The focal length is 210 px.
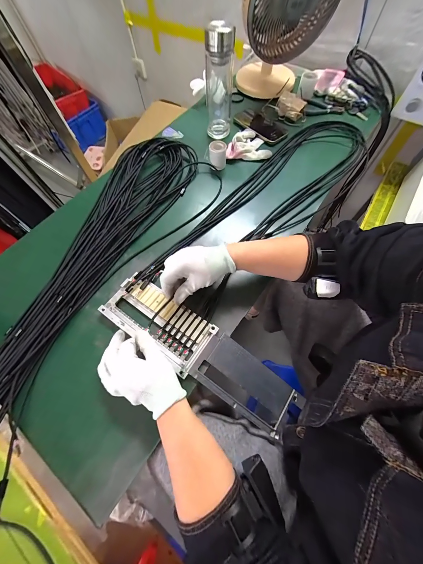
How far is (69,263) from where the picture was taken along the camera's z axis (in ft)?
1.398

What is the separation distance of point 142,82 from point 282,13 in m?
1.091

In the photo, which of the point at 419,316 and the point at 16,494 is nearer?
the point at 419,316

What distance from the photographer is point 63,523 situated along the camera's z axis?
0.925 ft

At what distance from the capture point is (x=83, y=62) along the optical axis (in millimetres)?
1388

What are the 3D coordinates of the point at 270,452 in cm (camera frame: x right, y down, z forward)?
(9.9, 28.8, 36.2)

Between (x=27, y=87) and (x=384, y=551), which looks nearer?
(x=384, y=551)

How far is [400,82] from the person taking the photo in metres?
0.770

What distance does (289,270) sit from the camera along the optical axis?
371mm

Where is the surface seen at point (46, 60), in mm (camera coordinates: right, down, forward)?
(-1176, -1576, 1521)

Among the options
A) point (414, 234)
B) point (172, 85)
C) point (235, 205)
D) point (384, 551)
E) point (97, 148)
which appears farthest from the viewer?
point (97, 148)

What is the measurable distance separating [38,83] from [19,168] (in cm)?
31.1

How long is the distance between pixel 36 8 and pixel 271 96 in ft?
5.518

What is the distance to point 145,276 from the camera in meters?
0.420

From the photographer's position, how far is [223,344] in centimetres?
37.6

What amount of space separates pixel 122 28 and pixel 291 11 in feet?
3.626

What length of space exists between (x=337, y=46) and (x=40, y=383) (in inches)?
53.10

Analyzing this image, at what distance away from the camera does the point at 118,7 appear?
3.386 feet

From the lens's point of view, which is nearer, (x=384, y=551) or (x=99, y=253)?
(x=384, y=551)

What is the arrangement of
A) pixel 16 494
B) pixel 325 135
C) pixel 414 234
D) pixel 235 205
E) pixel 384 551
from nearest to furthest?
pixel 384 551
pixel 414 234
pixel 16 494
pixel 235 205
pixel 325 135

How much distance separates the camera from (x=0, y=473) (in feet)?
0.969

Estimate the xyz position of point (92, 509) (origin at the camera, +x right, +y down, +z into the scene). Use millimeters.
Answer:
(-159, 304, 287)

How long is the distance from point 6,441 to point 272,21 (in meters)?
1.000
